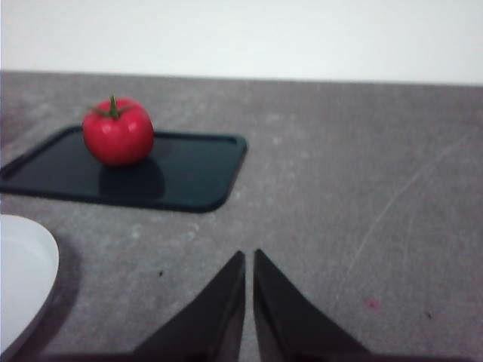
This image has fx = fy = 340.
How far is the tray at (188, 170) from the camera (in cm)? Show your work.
Physical size ≈ 27.4 cm
Edges: (12, 160), (236, 175)
Apparent size = √((236 - 12)² + (175 - 160)²) = 225 px
Distance from the camera = focal length × physical size / apparent size = 340 × 27.4 / 225 = 41.4 cm
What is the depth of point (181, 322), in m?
0.08
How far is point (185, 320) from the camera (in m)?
0.08
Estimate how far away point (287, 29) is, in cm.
64.3
